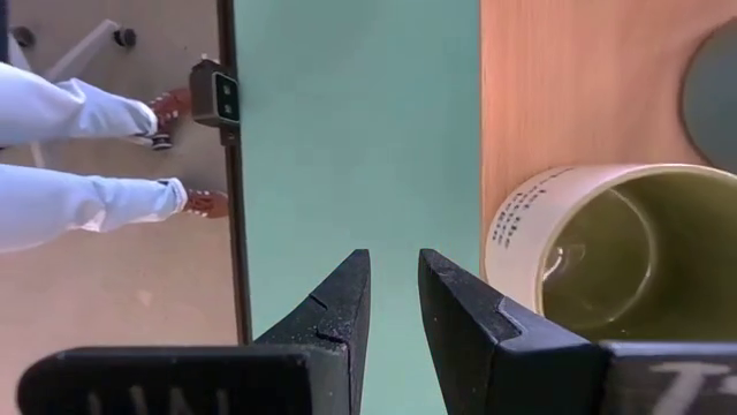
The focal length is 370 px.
1. gripper pushed 5 cm where it points... still short of the olive mug near column 599, row 259?
yes
2. sideways move needed to align with the olive mug near column 599, row 259? Answer in centimetres. Answer in a sentence.
Compared with the fingertips, the olive mug near column 599, row 259 sits off to the side by 12.7 cm to the right.
